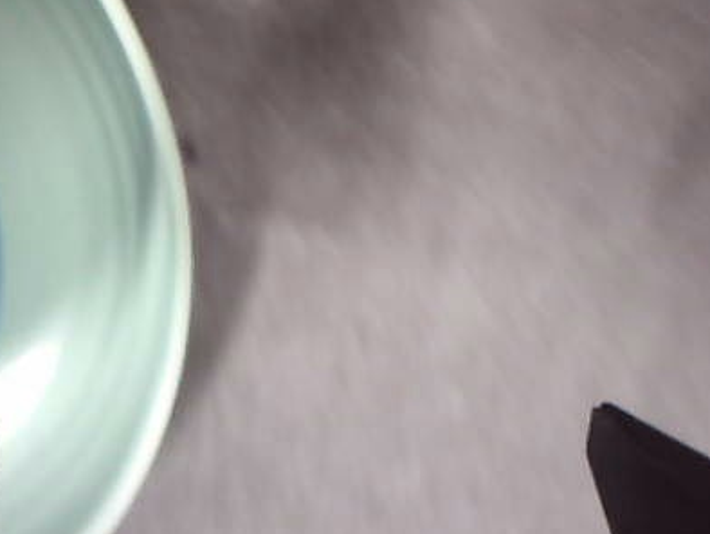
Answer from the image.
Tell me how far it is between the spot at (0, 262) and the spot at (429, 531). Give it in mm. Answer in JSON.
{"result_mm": 115}
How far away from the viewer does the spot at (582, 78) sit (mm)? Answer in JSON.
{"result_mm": 169}
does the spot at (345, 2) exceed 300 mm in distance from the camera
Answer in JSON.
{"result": false}
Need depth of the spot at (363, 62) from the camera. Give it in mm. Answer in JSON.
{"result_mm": 170}
